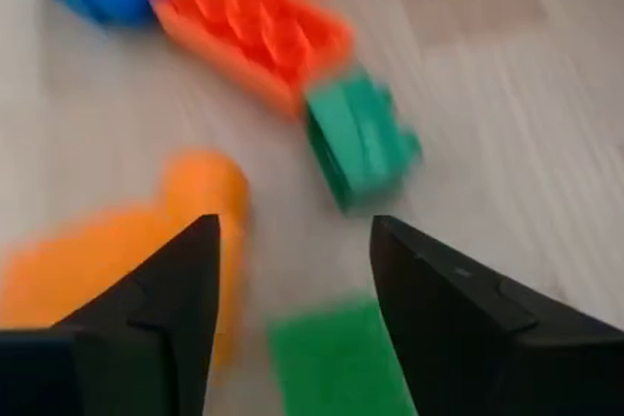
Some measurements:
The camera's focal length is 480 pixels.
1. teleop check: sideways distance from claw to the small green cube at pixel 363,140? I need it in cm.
right 2.0 centimeters
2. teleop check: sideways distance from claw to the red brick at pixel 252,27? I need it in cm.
left 1.1 centimeters
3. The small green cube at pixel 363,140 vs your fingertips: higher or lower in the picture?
higher
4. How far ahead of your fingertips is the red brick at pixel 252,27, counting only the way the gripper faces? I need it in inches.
roughly 2.8 inches
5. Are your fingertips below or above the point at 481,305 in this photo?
above
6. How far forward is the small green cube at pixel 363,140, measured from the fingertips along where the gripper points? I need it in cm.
roughly 2.8 centimeters
